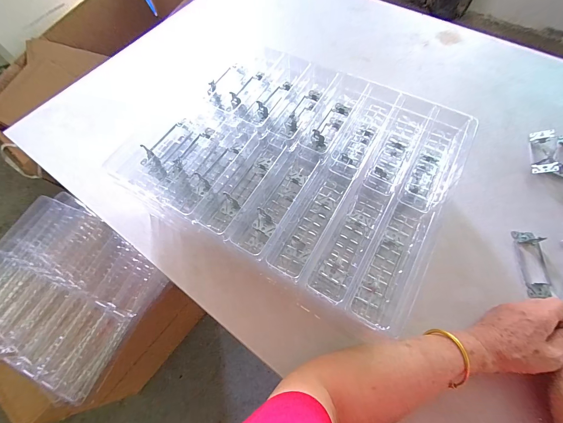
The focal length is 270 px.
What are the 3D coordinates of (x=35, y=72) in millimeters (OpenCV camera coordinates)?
(-1093, -616, 1179)

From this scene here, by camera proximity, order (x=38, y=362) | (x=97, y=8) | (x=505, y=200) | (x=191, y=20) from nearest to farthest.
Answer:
(x=505, y=200) < (x=38, y=362) < (x=191, y=20) < (x=97, y=8)

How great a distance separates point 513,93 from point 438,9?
1.932m

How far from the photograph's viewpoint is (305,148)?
1.326 ft

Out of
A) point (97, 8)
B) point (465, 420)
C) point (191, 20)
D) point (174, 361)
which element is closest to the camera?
point (465, 420)

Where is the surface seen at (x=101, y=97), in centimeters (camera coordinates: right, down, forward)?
(-43.1, -27.4, 63.7)

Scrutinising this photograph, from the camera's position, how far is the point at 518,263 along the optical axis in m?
0.438

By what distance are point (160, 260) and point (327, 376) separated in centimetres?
32.0

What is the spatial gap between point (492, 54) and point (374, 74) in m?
0.271

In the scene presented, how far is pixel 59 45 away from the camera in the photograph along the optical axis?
1.218 m

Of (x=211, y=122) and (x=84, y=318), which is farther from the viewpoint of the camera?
(x=84, y=318)

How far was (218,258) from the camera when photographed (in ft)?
1.494

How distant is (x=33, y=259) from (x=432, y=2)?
8.906 feet

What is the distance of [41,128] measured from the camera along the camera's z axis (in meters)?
0.592

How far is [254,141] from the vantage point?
416mm

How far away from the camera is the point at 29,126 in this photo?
1.956ft

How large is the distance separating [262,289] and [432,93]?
0.573 m

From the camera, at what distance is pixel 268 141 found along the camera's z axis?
0.415 meters

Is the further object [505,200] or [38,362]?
[38,362]

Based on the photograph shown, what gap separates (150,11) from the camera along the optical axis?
1.396 meters

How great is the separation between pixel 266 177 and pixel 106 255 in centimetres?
55.3

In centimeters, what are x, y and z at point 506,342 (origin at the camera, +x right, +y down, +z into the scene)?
(27.8, 16.3, 32.9)

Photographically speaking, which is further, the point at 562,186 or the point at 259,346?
the point at 562,186
